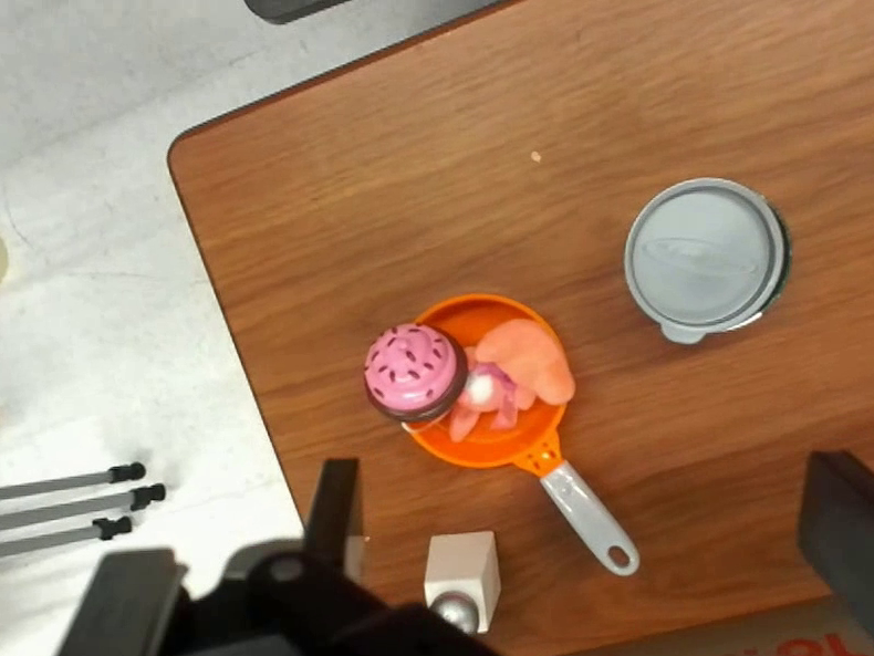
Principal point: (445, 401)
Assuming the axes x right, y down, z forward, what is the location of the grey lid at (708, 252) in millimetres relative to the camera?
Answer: (117, -63, 352)
